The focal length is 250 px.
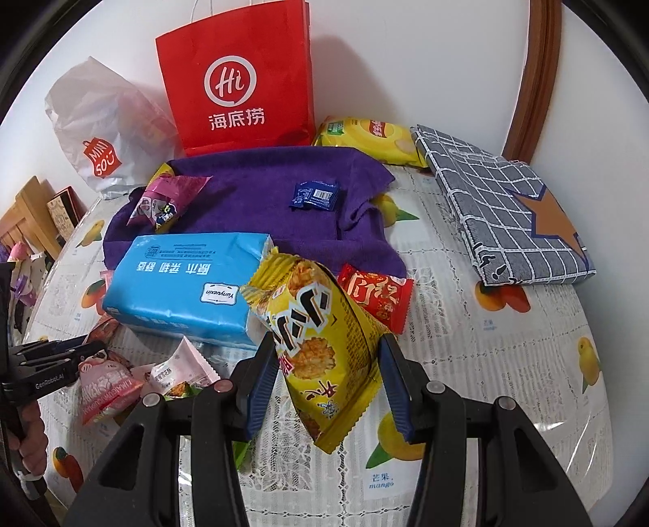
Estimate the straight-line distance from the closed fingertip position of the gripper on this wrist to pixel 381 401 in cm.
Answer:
8.1

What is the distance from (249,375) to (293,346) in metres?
0.019

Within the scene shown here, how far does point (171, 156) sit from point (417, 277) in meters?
0.450

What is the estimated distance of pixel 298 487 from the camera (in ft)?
0.413

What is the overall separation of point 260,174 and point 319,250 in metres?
0.207

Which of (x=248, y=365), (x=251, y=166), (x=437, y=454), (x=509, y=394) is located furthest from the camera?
(x=251, y=166)

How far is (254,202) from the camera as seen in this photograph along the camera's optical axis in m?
0.306

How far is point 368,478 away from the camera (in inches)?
5.13

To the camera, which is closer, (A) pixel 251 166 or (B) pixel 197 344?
(B) pixel 197 344

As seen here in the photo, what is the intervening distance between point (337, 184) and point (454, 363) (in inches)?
9.65

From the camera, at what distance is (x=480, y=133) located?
16.31 inches

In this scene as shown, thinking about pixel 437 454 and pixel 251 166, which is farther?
pixel 251 166

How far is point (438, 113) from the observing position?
39.4 centimetres

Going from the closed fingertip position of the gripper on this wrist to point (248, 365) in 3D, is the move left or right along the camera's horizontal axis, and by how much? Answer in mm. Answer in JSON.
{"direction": "left", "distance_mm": 31}

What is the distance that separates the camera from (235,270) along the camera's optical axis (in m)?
0.169

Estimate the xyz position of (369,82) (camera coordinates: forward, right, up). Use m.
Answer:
(0.356, 0.073, 0.359)

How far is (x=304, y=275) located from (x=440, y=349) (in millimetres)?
167

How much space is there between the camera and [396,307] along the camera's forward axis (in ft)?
0.656

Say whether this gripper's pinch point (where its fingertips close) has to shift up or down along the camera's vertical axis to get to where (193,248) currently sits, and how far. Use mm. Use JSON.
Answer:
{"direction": "up", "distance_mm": 59}

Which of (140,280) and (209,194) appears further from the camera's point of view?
(209,194)

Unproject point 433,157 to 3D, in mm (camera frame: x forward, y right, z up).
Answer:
(300, 145, 166)

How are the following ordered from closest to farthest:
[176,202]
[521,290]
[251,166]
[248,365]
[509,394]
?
[248,365]
[509,394]
[521,290]
[176,202]
[251,166]

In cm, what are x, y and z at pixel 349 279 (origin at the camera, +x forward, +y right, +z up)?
(21.4, 1.6, -0.3)

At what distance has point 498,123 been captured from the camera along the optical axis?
0.384 meters

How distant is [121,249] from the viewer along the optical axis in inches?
8.77

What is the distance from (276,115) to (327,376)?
351 millimetres

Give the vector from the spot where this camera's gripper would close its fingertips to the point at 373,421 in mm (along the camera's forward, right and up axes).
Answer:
(31, 31, -71)
